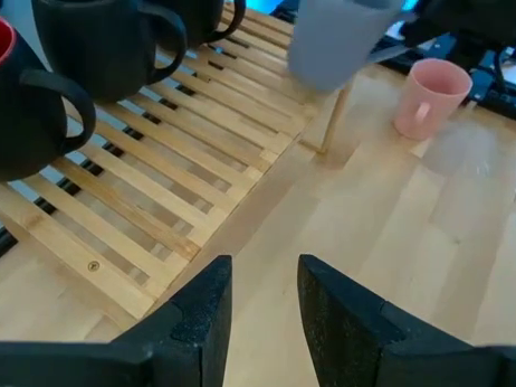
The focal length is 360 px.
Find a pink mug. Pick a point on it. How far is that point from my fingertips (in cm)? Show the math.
Where the fingertips would meet: pixel (263, 268), depth ≈ 11.0 cm
Pink mug: pixel (439, 83), depth ≈ 56.6 cm
Ahead = object depth - fingertip depth = 56.6 - 11.0 = 45.6 cm
Right of the fingertips ≈ 32.1 cm
Down from the fingertips ≈ -21.2 cm
Total distance = √(ahead² + right² + down²) = √(45.6² + 32.1² + (-21.2)²) = 59.7 cm
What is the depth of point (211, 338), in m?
0.066
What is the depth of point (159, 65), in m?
0.366
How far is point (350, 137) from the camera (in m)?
0.595
